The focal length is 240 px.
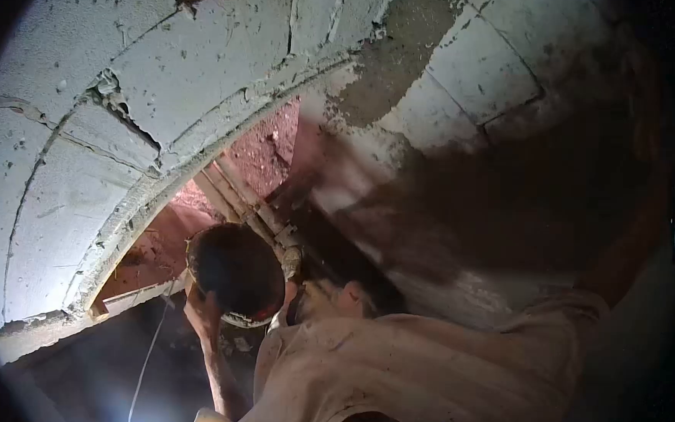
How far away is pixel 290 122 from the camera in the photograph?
9.363ft

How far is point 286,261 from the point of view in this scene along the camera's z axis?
1.33 metres

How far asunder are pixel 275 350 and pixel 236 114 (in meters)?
0.47

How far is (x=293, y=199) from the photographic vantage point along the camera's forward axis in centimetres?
170.5

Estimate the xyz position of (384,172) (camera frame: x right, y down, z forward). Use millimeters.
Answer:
(182, -148, 889)

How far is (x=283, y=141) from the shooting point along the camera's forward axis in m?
2.85

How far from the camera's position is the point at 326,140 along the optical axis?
1.07 meters

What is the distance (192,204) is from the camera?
2.49m

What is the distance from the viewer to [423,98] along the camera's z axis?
0.49 meters

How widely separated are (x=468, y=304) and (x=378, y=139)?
114.9 centimetres

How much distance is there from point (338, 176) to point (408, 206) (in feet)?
1.53

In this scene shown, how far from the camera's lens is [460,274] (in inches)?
41.01

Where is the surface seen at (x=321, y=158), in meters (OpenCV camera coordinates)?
(-0.086, -0.292, 1.281)

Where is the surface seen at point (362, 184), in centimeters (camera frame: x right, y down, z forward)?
(12.5, -13.1, 115.6)

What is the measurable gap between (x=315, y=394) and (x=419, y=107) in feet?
2.00

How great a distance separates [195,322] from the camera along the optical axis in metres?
0.36

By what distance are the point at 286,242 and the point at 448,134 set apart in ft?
3.60

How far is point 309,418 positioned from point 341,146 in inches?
38.10
